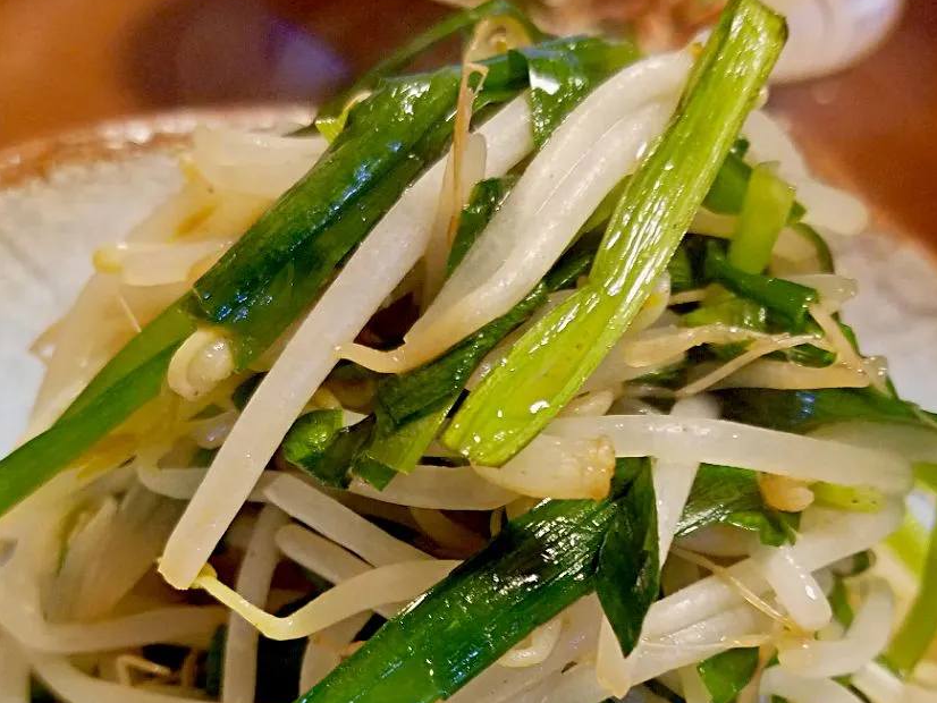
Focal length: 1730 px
The camera is separated from the sliced green onion at (629,244) by 13.8cm.
The distance separating pixel (550,216) and the sliced green onion at (629,244) is roughly 0.7cm.
The estimated depth of pixel (364,441) from the camera is 13.6cm.
From the lens, pixel (339,228) is about 13.8cm away.
Along the camera's viewing axis, pixel (550,216) is 13.9cm out.
The distance from the camera to pixel (302,274) is 13.7cm.
The Euclidean distance from pixel (302,274) to pixel (364,441) measures 1.4cm.
